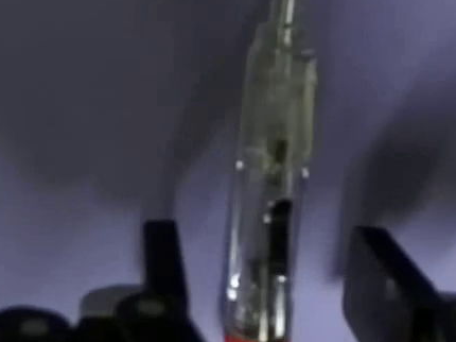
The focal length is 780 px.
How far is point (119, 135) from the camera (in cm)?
17.5
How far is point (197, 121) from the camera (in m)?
0.174
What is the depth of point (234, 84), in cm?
17.1
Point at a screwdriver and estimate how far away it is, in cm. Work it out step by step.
Position in the image: (275, 118)
Opposite edges: (243, 82), (316, 90)
Apparent span = √((316 − 243)² + (90 − 82)²) = 73 px
Actual span ≈ 1.6 cm
Distance from the camera = focal length × actual span ÷ apparent span = 780 × 1.6 ÷ 73 = 17.1 cm
